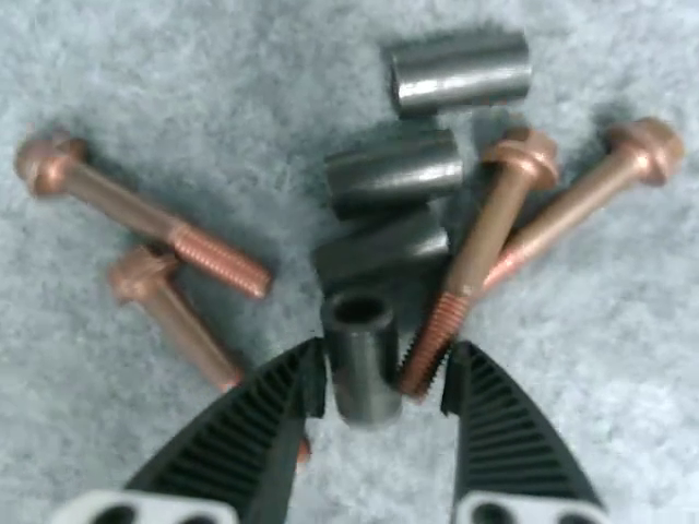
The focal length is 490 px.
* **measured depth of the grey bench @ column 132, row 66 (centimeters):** 14.4
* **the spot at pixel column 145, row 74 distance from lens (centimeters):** 14.4
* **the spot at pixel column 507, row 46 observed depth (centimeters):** 12.4
